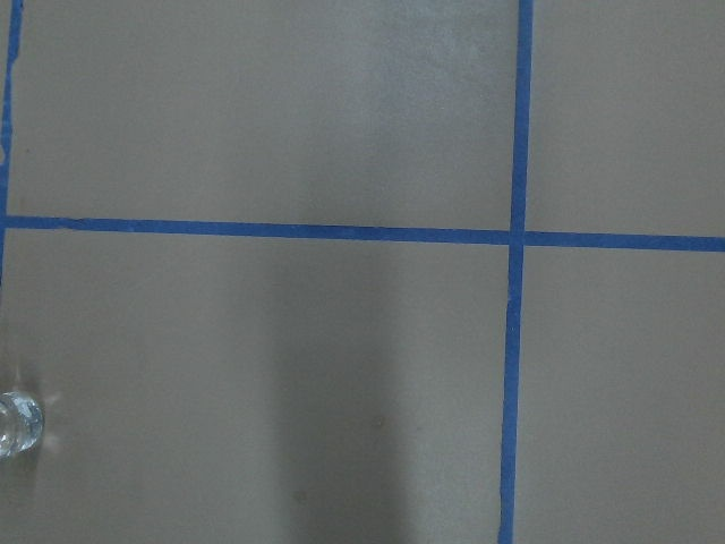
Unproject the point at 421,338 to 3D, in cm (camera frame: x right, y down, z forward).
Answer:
(4.2, 4.9, 37.6)

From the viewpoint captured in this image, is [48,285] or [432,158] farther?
[48,285]

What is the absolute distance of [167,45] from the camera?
405mm

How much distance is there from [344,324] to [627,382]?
19.9 cm

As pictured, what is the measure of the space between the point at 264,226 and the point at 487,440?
0.22m

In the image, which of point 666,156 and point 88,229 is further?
point 88,229

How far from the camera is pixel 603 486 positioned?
358 millimetres

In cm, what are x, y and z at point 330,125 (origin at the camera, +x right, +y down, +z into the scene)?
(-2.5, -10.8, 38.8)

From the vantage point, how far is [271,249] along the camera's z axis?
1.281ft

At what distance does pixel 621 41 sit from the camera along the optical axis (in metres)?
0.37

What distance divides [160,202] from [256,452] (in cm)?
20.3

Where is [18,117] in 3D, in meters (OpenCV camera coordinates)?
(-0.276, -0.123, 0.418)

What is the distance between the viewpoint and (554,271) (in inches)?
14.43

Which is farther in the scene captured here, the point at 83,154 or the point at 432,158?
the point at 83,154

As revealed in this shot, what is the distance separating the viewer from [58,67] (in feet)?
1.36

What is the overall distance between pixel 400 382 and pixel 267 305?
0.369ft

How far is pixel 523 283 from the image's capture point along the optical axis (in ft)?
1.21

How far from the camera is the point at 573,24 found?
0.37 m

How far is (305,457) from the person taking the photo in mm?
382

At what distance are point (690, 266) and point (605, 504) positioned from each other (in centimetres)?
17.3

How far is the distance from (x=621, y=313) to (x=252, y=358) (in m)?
0.26
